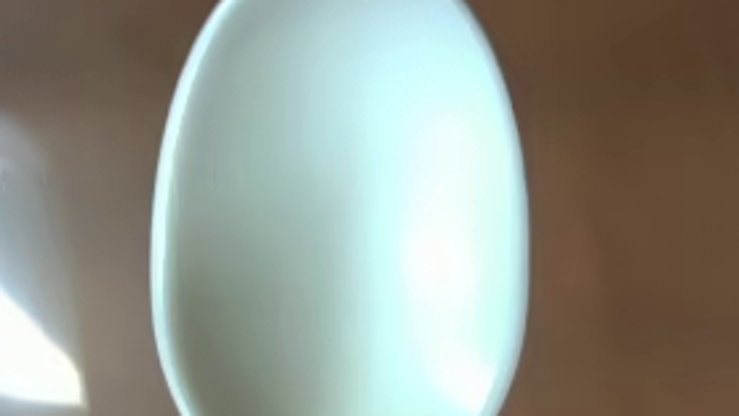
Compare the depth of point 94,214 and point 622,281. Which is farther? point 94,214
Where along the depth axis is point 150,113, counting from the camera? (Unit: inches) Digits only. 10.3
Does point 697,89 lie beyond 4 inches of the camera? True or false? true
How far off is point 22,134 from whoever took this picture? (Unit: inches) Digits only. 10.7
